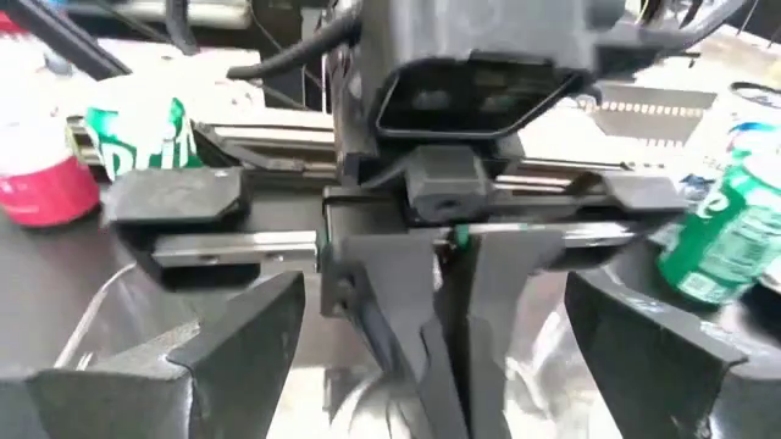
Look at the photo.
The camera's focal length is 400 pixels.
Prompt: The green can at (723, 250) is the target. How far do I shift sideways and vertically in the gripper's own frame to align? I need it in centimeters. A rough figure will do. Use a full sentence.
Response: The sideways and vertical offset from the gripper's axis to the green can at (723, 250) is 25 cm to the right and 8 cm down.

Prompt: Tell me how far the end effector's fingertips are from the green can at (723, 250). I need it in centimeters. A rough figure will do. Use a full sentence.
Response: The green can at (723, 250) is located 32 cm from the end effector's fingertips.

